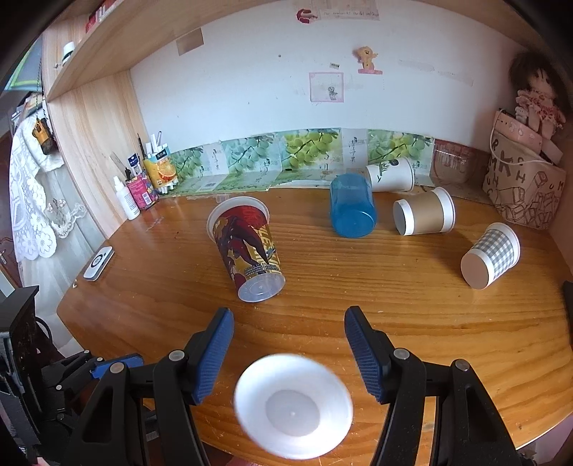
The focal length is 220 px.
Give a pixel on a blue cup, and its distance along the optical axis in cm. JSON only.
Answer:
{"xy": [353, 208], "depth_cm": 28.1}

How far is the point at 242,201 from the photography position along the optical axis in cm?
27.7

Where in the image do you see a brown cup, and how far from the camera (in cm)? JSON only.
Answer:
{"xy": [424, 215], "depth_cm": 26.5}

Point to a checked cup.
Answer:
(491,253)

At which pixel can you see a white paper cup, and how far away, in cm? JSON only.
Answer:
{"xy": [392, 174], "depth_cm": 35.7}

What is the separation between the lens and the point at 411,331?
0.659ft

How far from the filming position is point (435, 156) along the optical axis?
38.9 centimetres

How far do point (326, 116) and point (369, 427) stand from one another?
52.5 cm

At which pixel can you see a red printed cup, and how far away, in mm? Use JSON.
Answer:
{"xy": [251, 251], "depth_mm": 234}

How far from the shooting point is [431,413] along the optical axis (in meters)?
0.13

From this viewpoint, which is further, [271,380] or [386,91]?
[386,91]

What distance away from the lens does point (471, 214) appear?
322 millimetres

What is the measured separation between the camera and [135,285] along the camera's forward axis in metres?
0.31

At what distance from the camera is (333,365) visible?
19.3 centimetres

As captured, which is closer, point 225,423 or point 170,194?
point 225,423

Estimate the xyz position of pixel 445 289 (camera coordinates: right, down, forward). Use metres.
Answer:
(0.196, 0.046, 0.227)

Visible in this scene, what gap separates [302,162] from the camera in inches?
19.94

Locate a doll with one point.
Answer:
(539, 106)

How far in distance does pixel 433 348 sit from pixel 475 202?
370 mm

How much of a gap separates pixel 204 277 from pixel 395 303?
10.11 inches

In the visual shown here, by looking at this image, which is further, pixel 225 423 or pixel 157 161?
pixel 157 161

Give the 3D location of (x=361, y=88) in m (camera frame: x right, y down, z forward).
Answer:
(0.147, -0.338, 0.343)

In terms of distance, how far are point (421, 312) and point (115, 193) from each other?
0.72 m
